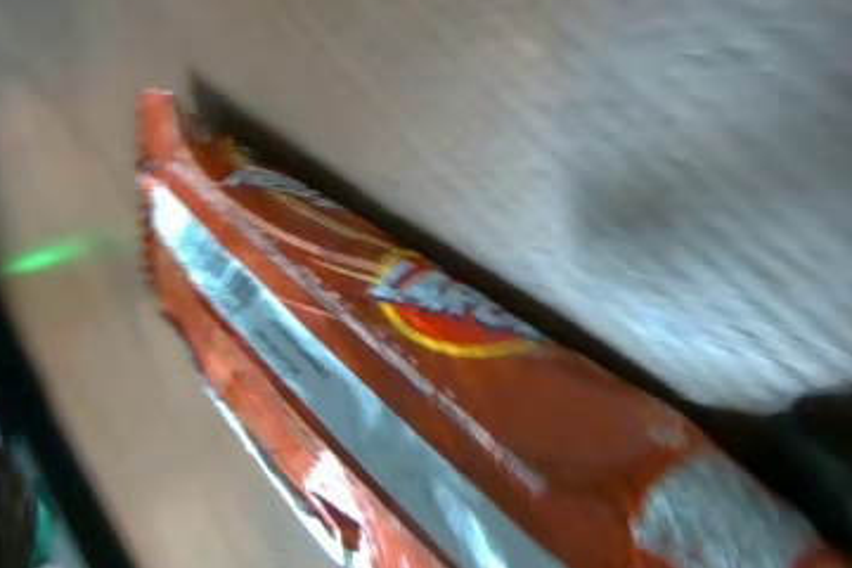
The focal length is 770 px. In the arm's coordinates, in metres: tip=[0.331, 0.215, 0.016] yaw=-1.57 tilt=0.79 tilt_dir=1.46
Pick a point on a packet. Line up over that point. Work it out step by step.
Packet: pixel (448, 382)
Spot straight below the gripper: (458, 451)
Gap right in the picture ≈ -0.008 m
Gap up in the picture ≈ 0.004 m
Picture right, in the arm's axes = (cos(yaw), sin(yaw)) = (cos(-1.57), sin(-1.57)) = (0.001, -1.000)
Picture up, in the arm's axes = (-sin(yaw), cos(yaw)) = (1.000, 0.001)
Move = gap right · picture right + gap up · picture up = -0.008 · (0.001, -1.000) + 0.004 · (1.000, 0.001) = (0.004, 0.008) m
Goal = tip + move = (0.331, 0.215) + (0.004, 0.008) = (0.335, 0.223) m
Length of the move = √(0.004² + 0.008²) = 0.009 m
Lined up already (within 0.02 m)? 0.009 < 0.02, so yes
